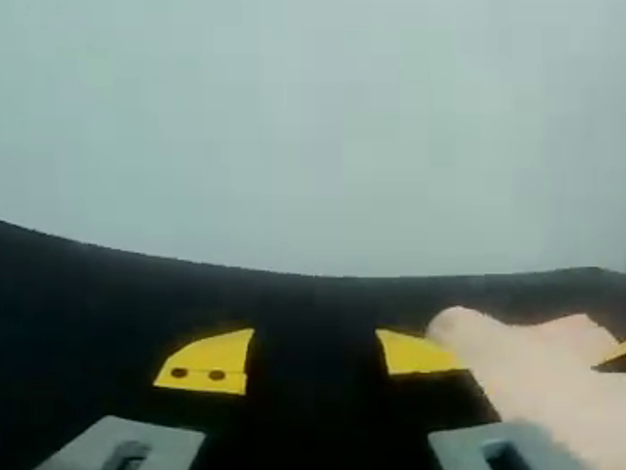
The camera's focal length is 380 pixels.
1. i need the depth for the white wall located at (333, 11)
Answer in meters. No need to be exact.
About 0.41m.
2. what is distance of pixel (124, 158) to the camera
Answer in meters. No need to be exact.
About 0.40m.
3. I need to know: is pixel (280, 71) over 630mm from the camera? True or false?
False.
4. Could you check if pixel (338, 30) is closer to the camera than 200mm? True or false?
False.
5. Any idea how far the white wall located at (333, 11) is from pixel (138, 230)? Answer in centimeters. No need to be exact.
About 37cm.
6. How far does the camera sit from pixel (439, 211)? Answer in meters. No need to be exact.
About 0.51m.
